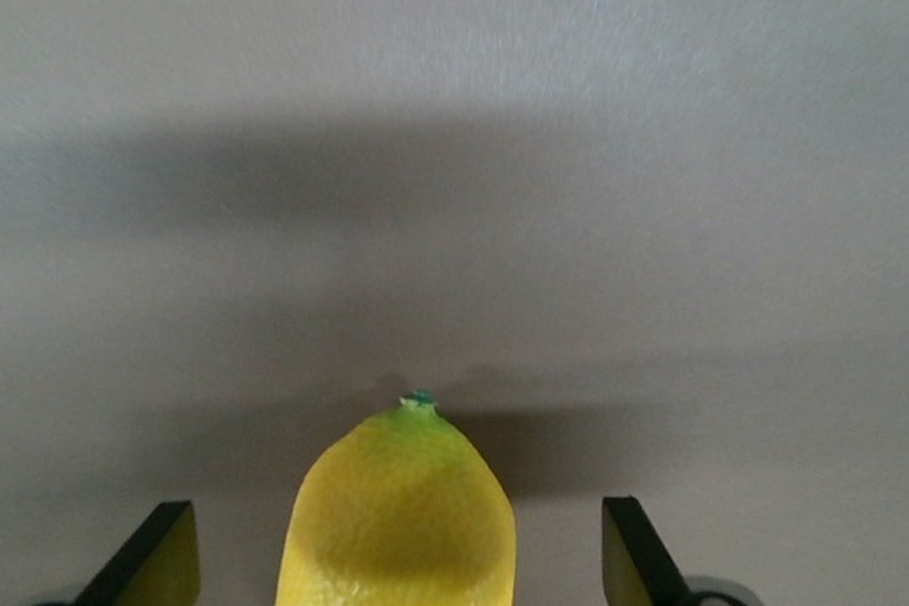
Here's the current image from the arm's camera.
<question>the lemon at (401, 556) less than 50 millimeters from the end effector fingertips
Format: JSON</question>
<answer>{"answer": true}</answer>
